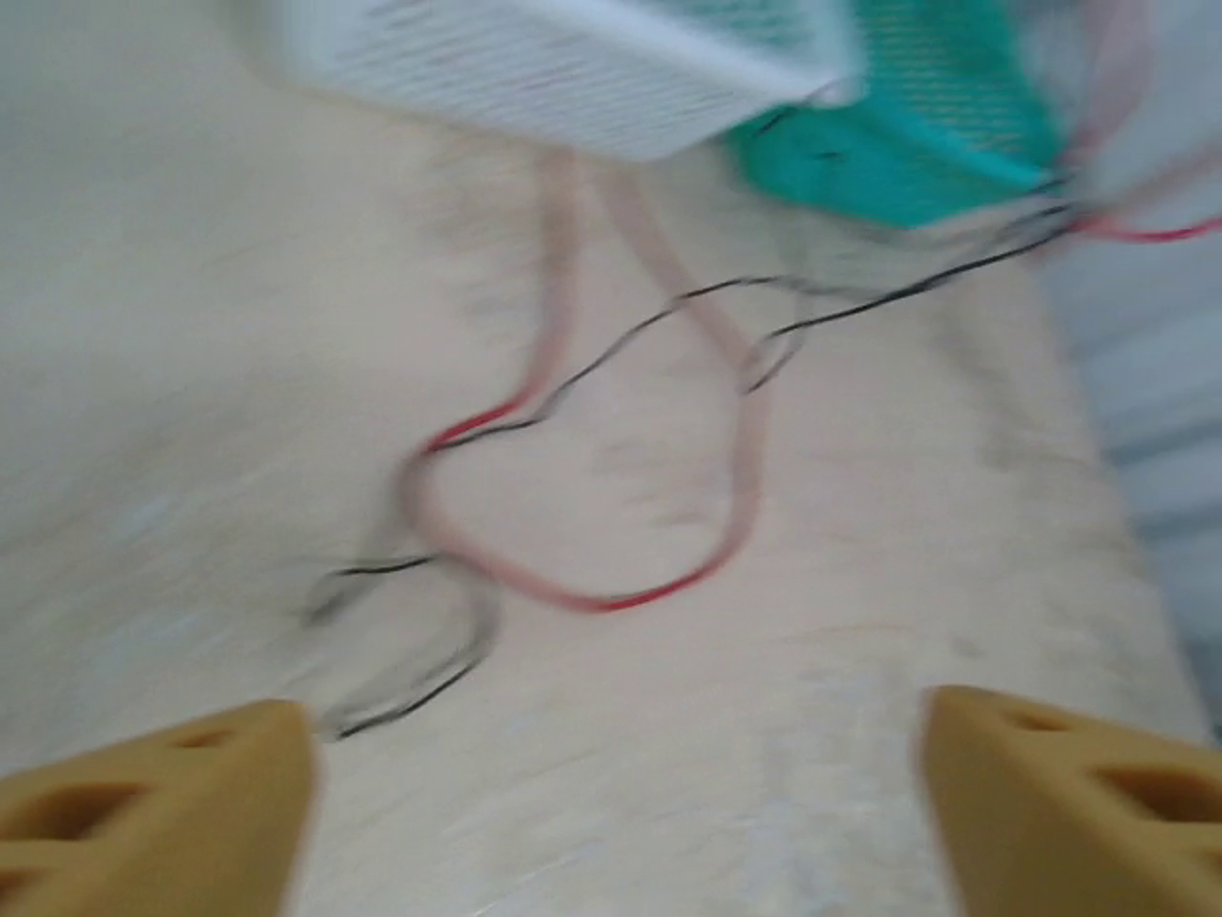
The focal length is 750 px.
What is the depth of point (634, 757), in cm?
27.1
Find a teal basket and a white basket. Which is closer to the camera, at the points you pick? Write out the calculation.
Teal basket: pixel (957, 104), depth: about 54.5 cm
White basket: pixel (613, 77), depth: about 29.5 cm
Comparison: 29.5 < 54.5
Answer: white basket
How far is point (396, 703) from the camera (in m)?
0.228
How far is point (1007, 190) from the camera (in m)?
0.459
